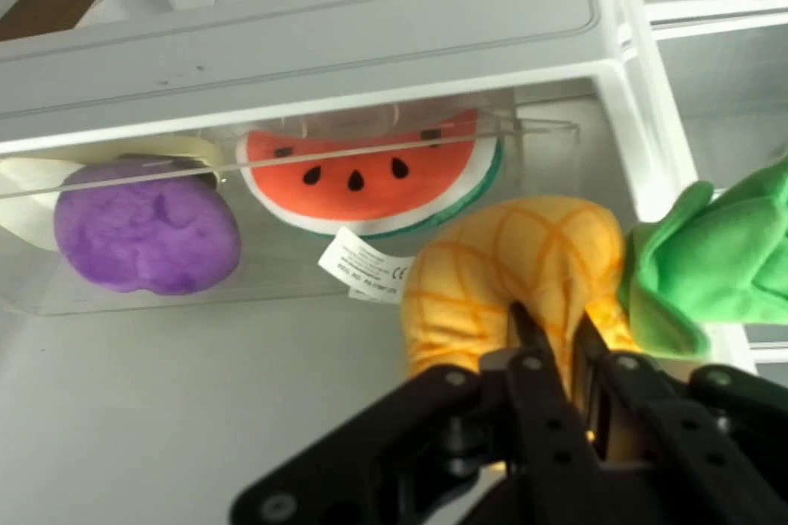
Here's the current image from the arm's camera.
open gripper how much for the purple plush at (148, 232)? Use a full sentence.
Answer: The real width of the purple plush at (148, 232) is roughly 53 mm.
The watermelon-slice plush at (366, 184) to the purple plush at (148, 232), how far? Use a full sentence.
Answer: The segment joining the watermelon-slice plush at (366, 184) and the purple plush at (148, 232) has a length of 105 mm.
